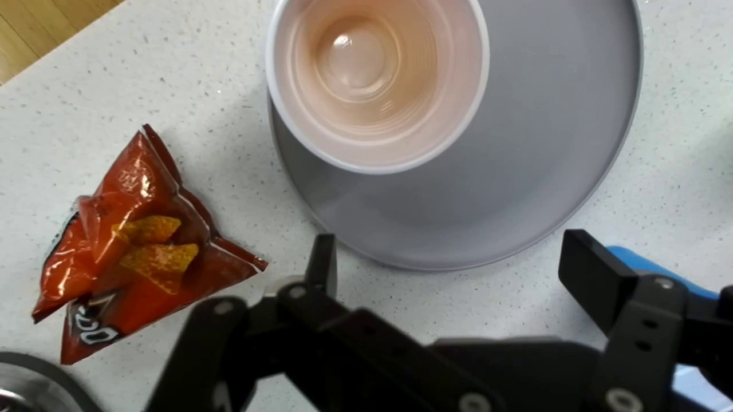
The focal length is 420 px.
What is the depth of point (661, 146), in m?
0.34
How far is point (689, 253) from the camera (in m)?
0.39
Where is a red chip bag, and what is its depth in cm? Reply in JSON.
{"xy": [144, 258], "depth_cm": 26.3}
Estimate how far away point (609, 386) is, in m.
0.07
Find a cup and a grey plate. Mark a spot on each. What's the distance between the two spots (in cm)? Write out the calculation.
Cup: at (378, 62), depth ≈ 28.3 cm
Grey plate: at (444, 216), depth ≈ 33.3 cm
Gap across the image ≈ 11.9 cm
Depth gap = 33.3 - 28.3 = 5.0 cm
Straight-line distance = √(gap across the image² + depth gap²) = √(11.9² + 5.0²) = 12.9 cm
